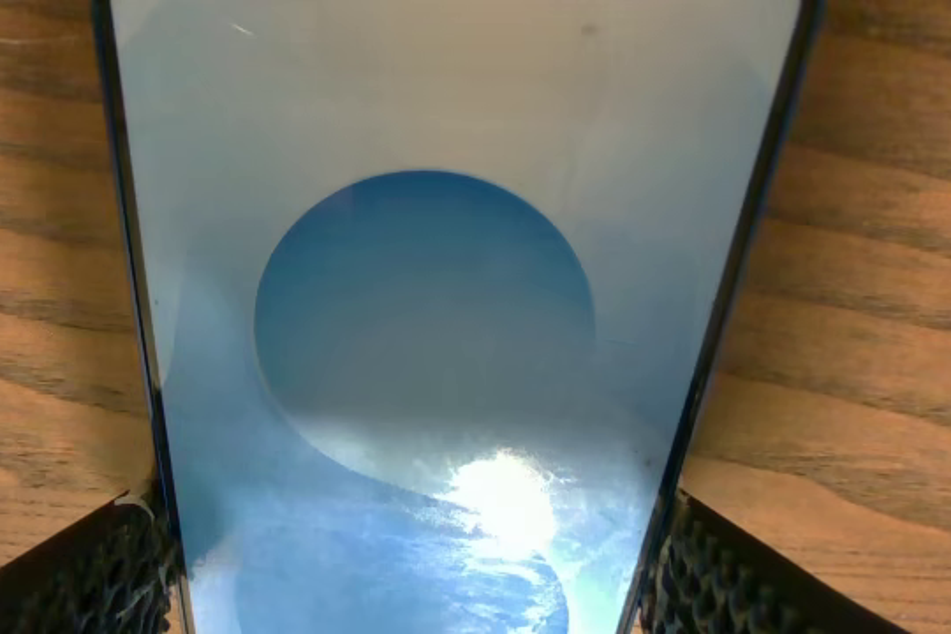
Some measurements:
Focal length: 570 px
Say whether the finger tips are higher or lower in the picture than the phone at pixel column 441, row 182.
lower
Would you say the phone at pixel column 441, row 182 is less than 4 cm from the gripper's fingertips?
no
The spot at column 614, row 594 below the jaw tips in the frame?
yes
